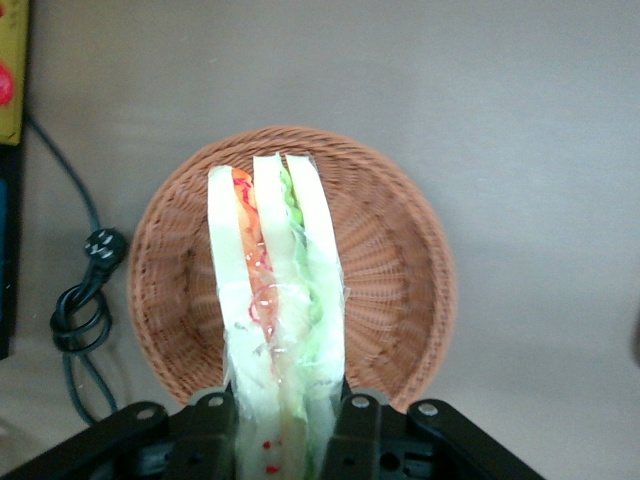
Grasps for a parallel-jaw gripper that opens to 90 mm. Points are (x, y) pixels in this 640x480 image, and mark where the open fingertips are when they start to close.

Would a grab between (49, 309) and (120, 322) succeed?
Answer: Yes

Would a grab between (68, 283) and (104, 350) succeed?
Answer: Yes

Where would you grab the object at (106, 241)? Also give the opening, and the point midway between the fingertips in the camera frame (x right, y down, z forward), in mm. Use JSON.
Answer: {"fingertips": [[58, 289], [118, 320]], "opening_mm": 74, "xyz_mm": [-251, 64, 413]}

